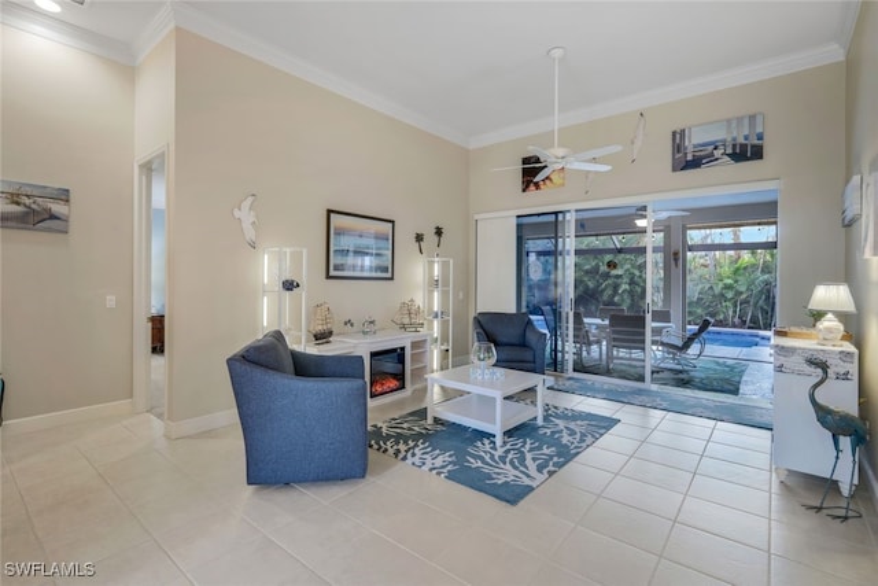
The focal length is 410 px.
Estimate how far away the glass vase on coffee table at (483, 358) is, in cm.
380.7
